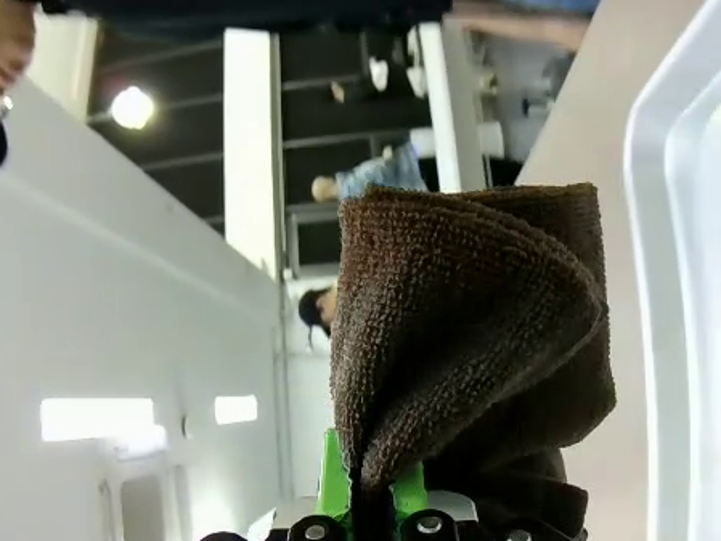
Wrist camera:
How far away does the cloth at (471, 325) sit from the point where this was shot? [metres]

0.115 metres.

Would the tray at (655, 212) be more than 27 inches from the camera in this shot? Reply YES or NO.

NO.

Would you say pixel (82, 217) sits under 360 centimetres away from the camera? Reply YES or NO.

YES.

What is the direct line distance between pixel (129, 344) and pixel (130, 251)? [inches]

20.0 inches.

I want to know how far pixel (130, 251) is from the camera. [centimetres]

301.0 centimetres.

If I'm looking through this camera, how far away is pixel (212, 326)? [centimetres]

399.2 centimetres.

